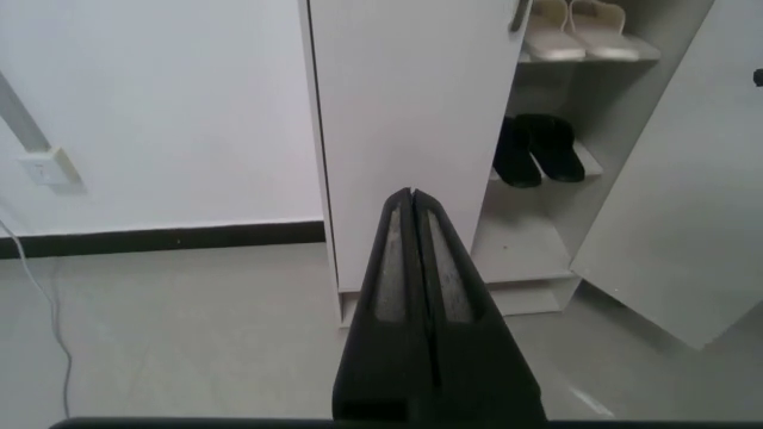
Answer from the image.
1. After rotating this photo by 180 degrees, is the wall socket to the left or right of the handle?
Right.
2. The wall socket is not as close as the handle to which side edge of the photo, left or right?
Right.
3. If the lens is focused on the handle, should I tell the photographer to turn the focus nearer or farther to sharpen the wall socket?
Farther.
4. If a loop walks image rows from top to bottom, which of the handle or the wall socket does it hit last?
The wall socket.
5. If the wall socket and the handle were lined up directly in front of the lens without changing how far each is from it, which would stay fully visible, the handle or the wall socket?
The handle.
